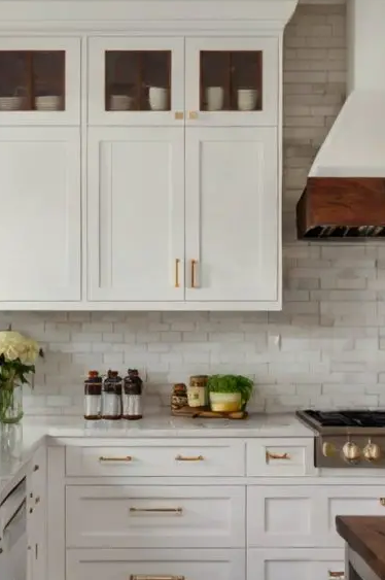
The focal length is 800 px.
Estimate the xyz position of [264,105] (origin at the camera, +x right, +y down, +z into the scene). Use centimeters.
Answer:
(32, -82, 367)

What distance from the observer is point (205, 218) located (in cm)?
362

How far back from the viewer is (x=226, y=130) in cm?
365

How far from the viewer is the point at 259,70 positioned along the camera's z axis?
3702 mm

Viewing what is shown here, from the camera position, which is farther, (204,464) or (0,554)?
(204,464)

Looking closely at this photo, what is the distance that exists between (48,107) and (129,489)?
1740 millimetres

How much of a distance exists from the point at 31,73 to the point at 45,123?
0.79 feet

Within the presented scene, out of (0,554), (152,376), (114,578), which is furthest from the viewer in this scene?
(152,376)

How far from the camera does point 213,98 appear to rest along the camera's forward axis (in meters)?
3.68

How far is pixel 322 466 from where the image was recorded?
3.37m

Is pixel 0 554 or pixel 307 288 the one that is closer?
pixel 0 554

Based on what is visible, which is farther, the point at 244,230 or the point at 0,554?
the point at 244,230

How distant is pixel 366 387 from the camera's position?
4.02 m

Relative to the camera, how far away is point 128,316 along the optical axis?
156 inches

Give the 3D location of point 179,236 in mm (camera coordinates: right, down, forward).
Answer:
(-60, -238, 3612)

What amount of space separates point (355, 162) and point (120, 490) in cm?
174

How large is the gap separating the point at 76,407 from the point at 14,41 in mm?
1747

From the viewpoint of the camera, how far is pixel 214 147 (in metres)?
3.64

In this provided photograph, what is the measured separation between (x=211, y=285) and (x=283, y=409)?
0.82 m

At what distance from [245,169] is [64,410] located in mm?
1467

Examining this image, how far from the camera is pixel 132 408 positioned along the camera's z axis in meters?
3.69

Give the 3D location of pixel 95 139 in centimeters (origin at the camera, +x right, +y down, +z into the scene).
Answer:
(-44, -67, 361)

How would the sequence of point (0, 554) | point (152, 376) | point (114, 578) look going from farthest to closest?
point (152, 376) → point (114, 578) → point (0, 554)
